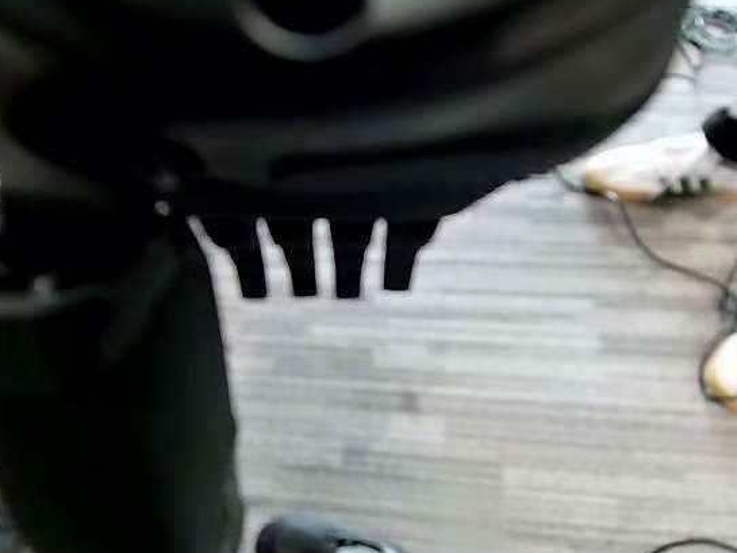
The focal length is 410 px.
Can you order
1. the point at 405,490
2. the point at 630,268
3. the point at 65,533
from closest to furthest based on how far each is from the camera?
the point at 65,533
the point at 405,490
the point at 630,268

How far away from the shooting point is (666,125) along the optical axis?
2.731 ft

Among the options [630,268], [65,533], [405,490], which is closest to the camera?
[65,533]

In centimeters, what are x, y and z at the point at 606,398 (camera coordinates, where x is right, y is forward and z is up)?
(33.1, 57.9, -17.1)

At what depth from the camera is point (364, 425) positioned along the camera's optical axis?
22.65 inches

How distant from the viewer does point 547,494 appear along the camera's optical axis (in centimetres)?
51.8

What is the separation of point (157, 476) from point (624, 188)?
878 mm

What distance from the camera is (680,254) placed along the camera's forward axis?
69.3 cm

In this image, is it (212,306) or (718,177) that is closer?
(212,306)

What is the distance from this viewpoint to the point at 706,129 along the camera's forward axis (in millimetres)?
735

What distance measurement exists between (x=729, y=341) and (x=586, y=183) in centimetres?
33.9

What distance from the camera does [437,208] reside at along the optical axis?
72mm

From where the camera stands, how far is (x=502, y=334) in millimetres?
638

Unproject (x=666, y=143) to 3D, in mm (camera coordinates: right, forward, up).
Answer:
(546, 800, 242)

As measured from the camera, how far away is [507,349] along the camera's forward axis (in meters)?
0.626

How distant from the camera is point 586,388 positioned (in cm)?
58.8

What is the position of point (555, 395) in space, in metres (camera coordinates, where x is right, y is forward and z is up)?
(0.263, 0.584, -0.170)

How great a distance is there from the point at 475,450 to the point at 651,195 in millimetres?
557

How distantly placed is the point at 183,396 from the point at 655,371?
69.9 cm

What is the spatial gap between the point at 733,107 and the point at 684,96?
0.706 feet

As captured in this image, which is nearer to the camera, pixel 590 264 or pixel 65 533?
pixel 65 533

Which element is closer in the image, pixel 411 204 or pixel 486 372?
pixel 411 204

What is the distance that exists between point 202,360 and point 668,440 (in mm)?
671
